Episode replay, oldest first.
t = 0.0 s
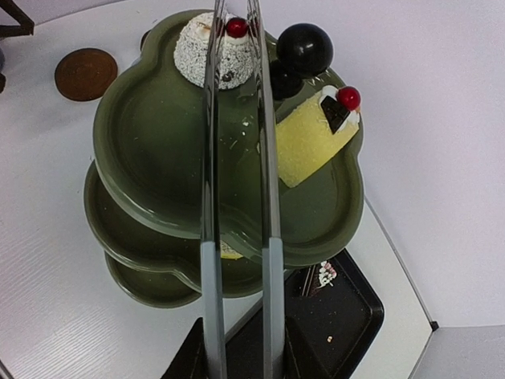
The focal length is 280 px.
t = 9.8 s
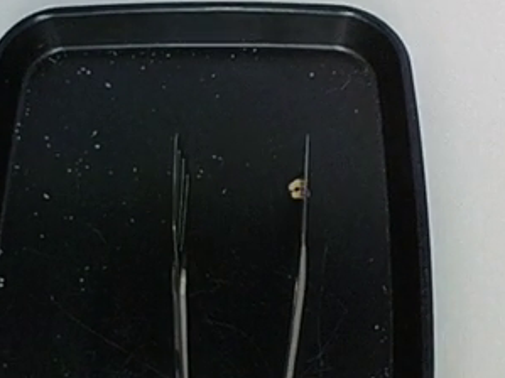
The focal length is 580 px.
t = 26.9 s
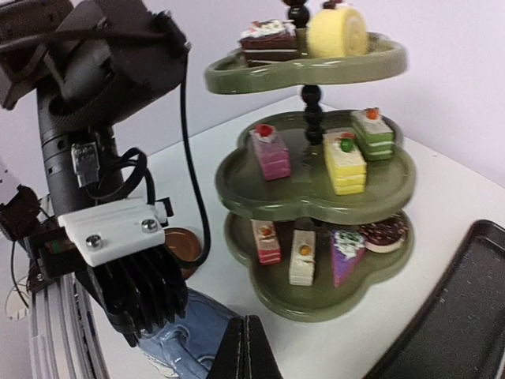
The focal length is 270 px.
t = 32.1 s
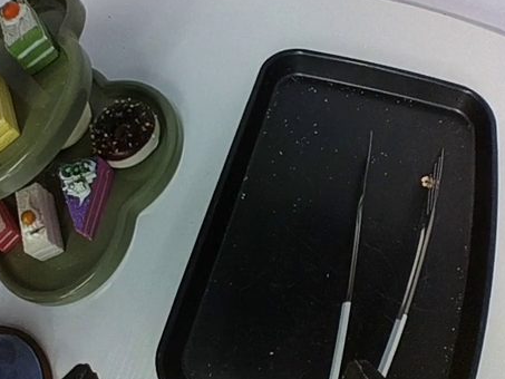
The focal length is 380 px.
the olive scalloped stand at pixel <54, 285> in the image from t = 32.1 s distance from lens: 30.5 centimetres.
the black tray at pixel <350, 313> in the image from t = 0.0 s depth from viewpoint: 47.7 centimetres.
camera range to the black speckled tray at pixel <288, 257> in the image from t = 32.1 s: 31.0 centimetres.
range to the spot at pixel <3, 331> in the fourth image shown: 29.0 centimetres.
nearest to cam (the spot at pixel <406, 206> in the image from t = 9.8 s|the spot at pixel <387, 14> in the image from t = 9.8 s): The spot at pixel <406, 206> in the image from t = 9.8 s.
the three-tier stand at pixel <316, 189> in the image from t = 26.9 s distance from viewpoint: 25.8 centimetres.
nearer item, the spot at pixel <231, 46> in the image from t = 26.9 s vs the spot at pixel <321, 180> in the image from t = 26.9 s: The spot at pixel <321, 180> in the image from t = 26.9 s.
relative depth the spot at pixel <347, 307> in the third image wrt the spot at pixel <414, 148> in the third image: -22.7 centimetres.
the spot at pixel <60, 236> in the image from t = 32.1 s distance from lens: 32.7 centimetres.
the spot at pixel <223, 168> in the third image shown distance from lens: 30.6 centimetres.
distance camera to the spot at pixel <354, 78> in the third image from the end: 33.7 centimetres.
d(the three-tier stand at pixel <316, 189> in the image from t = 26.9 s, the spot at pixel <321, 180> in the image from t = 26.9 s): 1.4 centimetres.
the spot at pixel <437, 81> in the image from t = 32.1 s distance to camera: 34.3 centimetres.
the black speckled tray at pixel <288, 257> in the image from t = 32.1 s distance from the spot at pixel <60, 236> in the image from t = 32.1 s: 21.0 centimetres.
